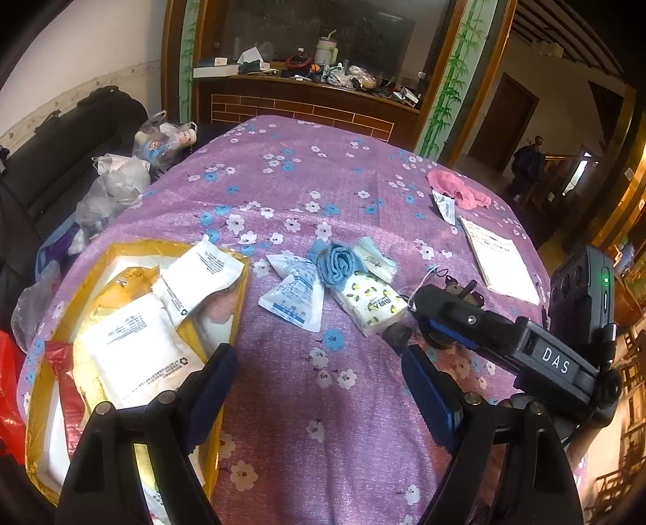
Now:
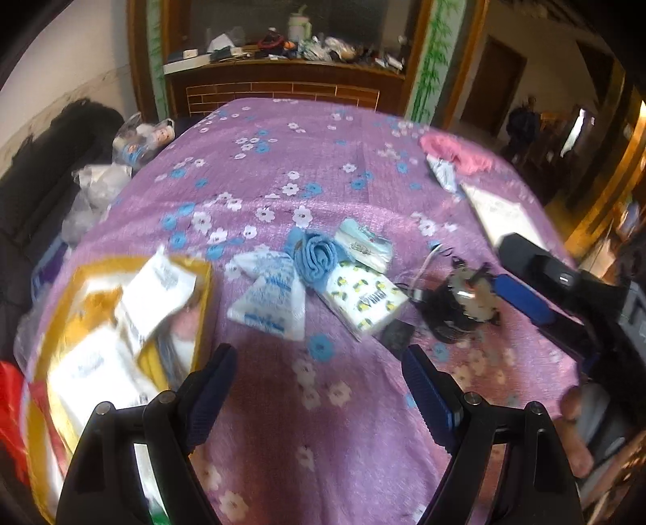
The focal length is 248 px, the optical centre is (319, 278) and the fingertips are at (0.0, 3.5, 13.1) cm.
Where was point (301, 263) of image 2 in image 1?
[324, 268]
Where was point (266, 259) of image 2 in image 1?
[294, 262]
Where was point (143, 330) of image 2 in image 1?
[186, 304]
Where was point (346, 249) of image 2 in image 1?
[362, 261]
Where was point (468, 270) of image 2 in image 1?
[458, 287]
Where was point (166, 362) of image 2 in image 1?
[201, 336]
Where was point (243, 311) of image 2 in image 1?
[272, 302]
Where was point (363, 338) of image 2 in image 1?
[369, 334]
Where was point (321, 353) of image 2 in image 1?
[334, 344]
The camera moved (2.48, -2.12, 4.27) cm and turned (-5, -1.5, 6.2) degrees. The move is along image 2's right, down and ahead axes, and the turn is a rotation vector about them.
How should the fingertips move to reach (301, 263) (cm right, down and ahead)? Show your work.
Match in image 1: (324, 268)
Lens distortion: small
With the camera's turn undone = (324, 268) rotated by (5, 1.5, -6.2) degrees = (328, 245)
Disparity in x = 328 - 301 = 27 px
Pixels from centre = 328 - 319 = 9 px
Depth = (focal length × move right - pixels from centre × move ahead) / disparity = (248 × 2.48 - 9 × 4.27) / 27 = (615.04 - 38.43) / 27 = 576.61 / 27 = 21.4 cm
Right of the camera = (x - centre x) × depth / focal length = (301 - 319) × 21.4 / 248 = -1.6 cm
Down from the camera = (y - centre y) × depth / focal length = (263 - 278) × 21.4 / 248 = -1.3 cm
Offset = (right, down, depth) - fingertips = (-1.6, -1.3, 21.4) - (0.0, 3.5, 13.1) = (-1.6, -4.8, 8.3) cm
Is that point where the fingertips would close? no
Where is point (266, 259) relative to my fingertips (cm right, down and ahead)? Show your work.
Match in image 1: (294, 262)
Lens distortion: small
With the camera's turn undone = (294, 262) rotated by (5, 1.5, -6.2) degrees = (298, 243)
Disparity in x = 298 - 266 = 32 px
Pixels from centre = 298 - 319 = -21 px
Depth = (focal length × move right - pixels from centre × move ahead) / disparity = (248 × 2.48 - (-21) × 4.27) / 32 = (615.04 - (-89.67)) / 32 = 704.71 / 32 = 22.0 cm
Right of the camera = (x - centre x) × depth / focal length = (266 - 319) × 22.0 / 248 = -4.7 cm
Down from the camera = (y - centre y) × depth / focal length = (259 - 278) × 22.0 / 248 = -1.7 cm
Offset = (right, down, depth) - fingertips = (-4.7, -1.7, 22.0) - (0.0, 3.5, 13.1) = (-4.7, -5.2, 8.9) cm
Is that point where the fingertips would close? no
